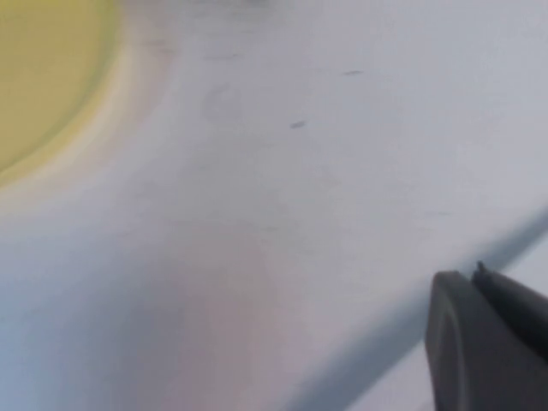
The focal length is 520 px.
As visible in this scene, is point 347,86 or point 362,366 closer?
point 362,366

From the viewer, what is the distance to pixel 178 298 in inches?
10.55

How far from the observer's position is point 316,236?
27.9cm

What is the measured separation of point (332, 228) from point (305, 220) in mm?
16

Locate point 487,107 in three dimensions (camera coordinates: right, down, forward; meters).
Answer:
(0.130, -0.062, 0.308)

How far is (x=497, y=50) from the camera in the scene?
0.33 m

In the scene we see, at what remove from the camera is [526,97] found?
1.012 ft

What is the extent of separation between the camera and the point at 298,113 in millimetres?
323

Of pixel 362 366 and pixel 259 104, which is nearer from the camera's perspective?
pixel 362 366

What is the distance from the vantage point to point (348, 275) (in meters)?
0.27

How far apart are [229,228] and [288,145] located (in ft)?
0.21

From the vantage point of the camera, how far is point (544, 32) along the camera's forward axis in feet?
1.08

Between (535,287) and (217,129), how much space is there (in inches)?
7.74

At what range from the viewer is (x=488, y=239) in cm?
26.7

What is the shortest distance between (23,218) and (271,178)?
148 millimetres

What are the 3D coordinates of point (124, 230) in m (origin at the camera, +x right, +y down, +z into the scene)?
(-0.081, 0.011, 0.295)
